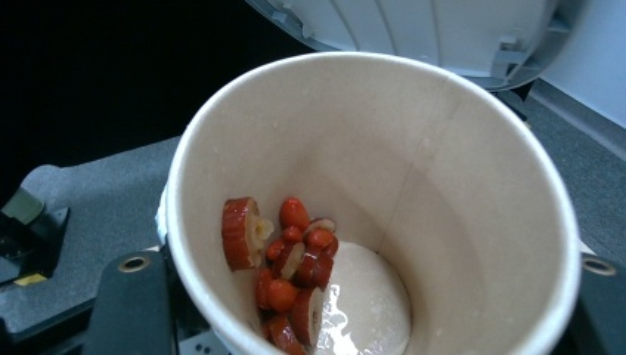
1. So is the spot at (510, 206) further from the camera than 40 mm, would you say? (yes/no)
yes
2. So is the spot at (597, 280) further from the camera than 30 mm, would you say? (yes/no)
yes
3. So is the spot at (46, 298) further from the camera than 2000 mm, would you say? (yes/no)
no
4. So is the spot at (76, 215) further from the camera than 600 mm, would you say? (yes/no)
yes
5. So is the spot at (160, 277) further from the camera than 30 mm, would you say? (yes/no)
yes
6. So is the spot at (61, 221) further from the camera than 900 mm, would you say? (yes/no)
yes
